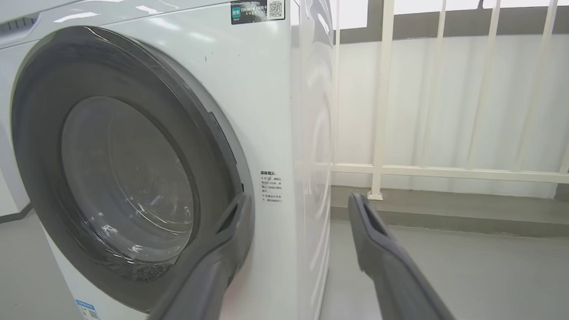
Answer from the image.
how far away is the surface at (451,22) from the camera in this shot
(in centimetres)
108.4 cm.
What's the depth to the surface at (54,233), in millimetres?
488 mm.
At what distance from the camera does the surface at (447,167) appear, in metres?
1.184 m.
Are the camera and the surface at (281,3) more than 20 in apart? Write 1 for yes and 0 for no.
0
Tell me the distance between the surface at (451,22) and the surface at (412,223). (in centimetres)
91.5 cm.
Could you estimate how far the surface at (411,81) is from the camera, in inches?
47.0 in.
